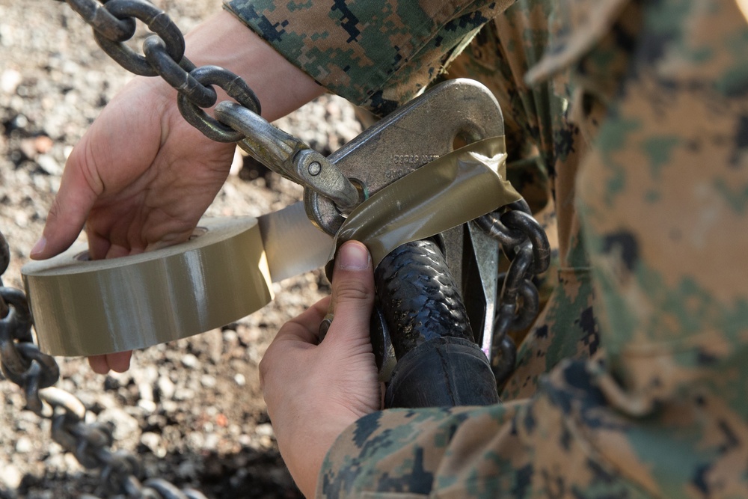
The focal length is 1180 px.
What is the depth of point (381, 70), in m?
0.727
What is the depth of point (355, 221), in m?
0.654
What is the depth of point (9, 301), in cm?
72.6
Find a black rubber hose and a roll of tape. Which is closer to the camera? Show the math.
Black rubber hose: pixel (429, 333), depth ≈ 62.1 cm
Roll of tape: pixel (149, 291), depth ≈ 69.4 cm
Compare the depths: 62.1 < 69.4
Closer: black rubber hose
